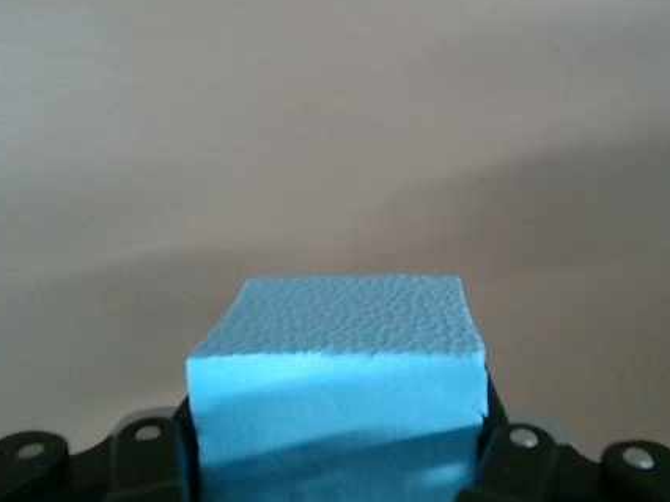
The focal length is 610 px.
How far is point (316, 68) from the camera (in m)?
0.30
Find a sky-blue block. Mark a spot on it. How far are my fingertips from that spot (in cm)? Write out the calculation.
Where the fingertips would meet: pixel (350, 402), depth ≈ 16.4 cm
Sky-blue block: pixel (340, 405), depth ≈ 12.1 cm
Forward = object depth − fingertip depth = 12.1 − 16.4 = -4.3 cm
Right of the fingertips ≈ 0.1 cm
Down from the fingertips ≈ -1.6 cm
Distance = √(forward² + right² + down²) = √((-4.3)² + 0.1² + (-1.6)²) = 4.6 cm
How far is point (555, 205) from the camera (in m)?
0.33
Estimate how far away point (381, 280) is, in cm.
17.3
